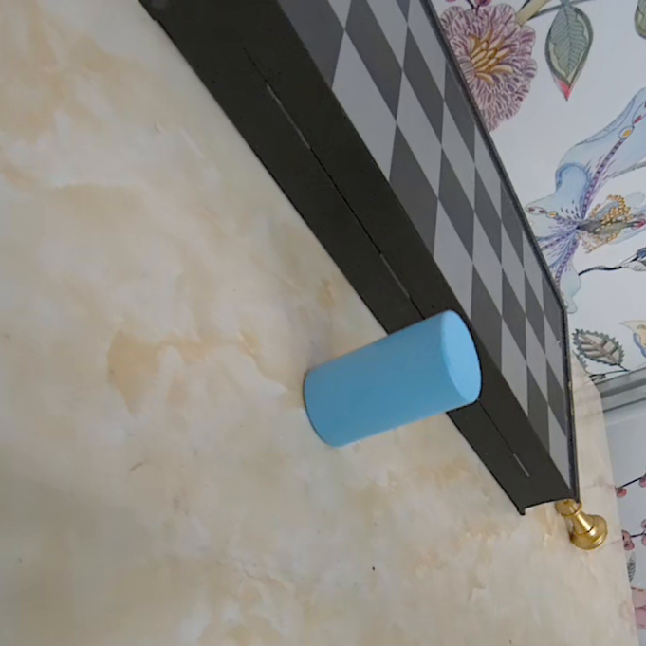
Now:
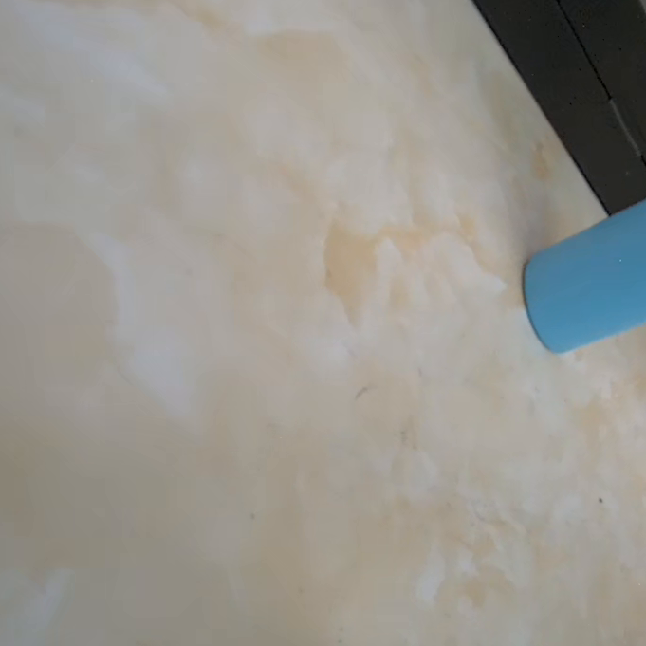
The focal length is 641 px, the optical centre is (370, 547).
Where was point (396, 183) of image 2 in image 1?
[182, 304]
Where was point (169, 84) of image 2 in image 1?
out of view
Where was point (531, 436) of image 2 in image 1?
[305, 512]
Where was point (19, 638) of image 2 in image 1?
out of view
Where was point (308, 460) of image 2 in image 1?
[79, 518]
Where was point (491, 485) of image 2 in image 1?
[262, 549]
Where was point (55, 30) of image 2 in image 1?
out of view
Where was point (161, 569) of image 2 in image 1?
out of view
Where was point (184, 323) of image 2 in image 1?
out of view
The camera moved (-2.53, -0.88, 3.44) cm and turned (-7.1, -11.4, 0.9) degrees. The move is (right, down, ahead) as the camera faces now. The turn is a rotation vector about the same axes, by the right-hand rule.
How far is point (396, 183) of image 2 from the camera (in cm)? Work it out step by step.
Same point in image 1: (182, 304)
Lens distortion: small, but non-square pixels can throw off triangulation
Estimated depth ≈ 15.2 cm
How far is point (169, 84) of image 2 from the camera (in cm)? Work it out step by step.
Same point in image 1: out of view, so can't triangulate
Estimated depth ≈ 10.9 cm
